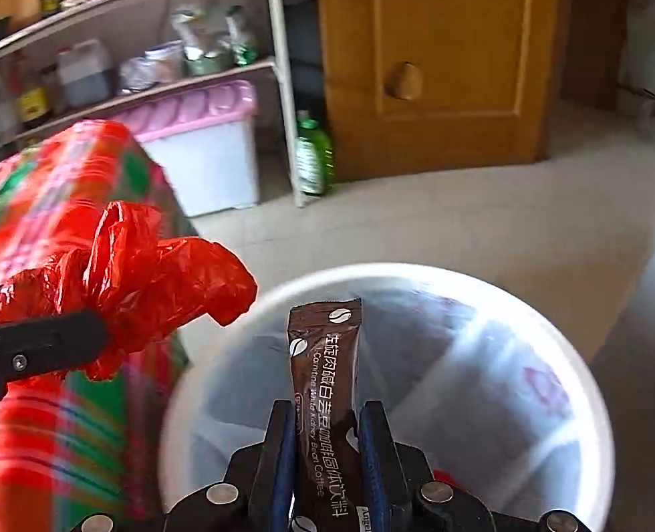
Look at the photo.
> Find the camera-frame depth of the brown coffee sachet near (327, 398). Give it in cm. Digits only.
11.8
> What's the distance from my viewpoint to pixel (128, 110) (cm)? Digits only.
117.5
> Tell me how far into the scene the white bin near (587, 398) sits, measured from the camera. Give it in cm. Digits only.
18.8
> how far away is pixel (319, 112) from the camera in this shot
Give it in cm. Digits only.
119.9
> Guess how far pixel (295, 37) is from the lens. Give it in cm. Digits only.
111.5
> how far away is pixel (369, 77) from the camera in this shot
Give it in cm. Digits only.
110.2
